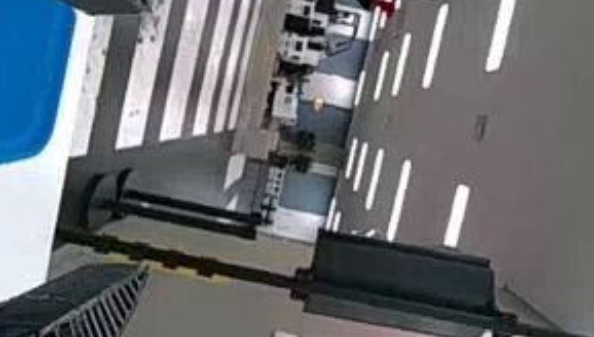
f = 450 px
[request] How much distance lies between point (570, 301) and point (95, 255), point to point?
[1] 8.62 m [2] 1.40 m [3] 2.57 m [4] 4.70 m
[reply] [3]
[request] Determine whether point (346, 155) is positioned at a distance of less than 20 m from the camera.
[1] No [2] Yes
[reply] [2]
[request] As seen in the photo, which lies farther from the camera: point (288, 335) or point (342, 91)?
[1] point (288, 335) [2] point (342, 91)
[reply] [2]
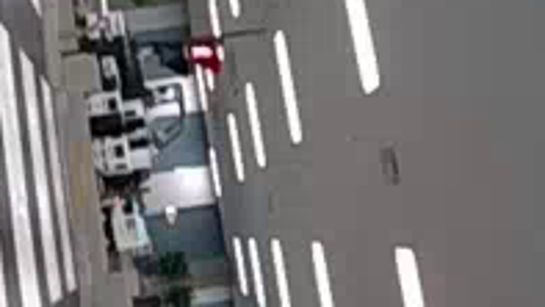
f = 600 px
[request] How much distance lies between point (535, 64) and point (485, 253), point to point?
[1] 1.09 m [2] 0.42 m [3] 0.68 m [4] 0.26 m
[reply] [1]
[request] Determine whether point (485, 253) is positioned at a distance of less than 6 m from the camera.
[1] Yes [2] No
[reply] [1]
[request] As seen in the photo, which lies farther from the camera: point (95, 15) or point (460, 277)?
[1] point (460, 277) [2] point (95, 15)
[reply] [2]
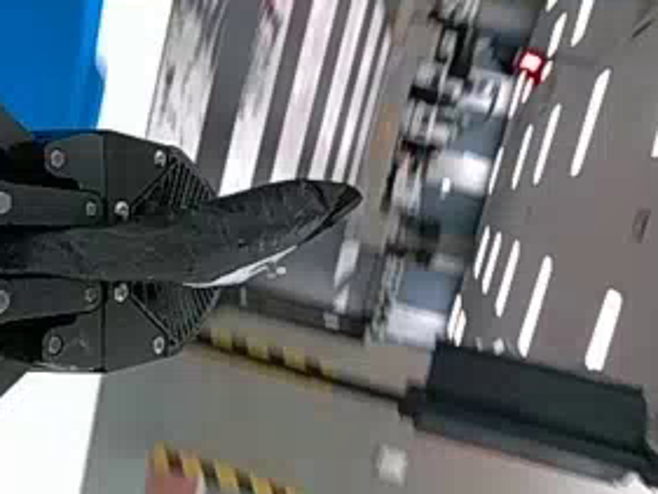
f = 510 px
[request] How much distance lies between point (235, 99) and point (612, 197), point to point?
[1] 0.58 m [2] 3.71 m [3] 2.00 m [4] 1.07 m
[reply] [2]
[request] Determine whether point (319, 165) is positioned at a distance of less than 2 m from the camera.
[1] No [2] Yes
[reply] [1]
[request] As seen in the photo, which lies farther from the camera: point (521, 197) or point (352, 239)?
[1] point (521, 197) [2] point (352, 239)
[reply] [1]
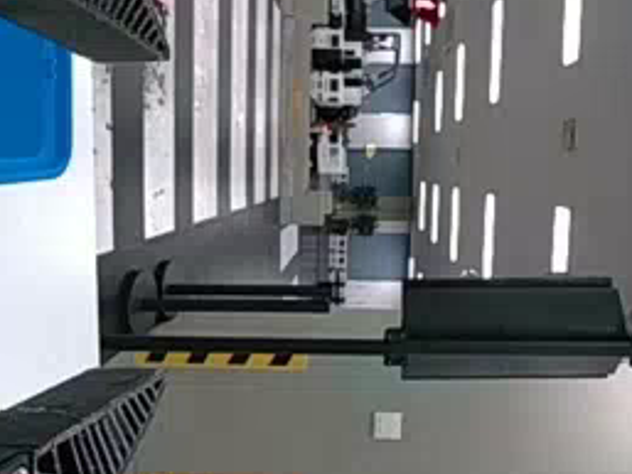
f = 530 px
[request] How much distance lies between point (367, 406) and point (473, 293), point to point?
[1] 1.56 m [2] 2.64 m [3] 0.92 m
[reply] [3]
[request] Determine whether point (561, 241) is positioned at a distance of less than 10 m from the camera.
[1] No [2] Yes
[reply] [2]
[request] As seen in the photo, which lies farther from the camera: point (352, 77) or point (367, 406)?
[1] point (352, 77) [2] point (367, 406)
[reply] [1]
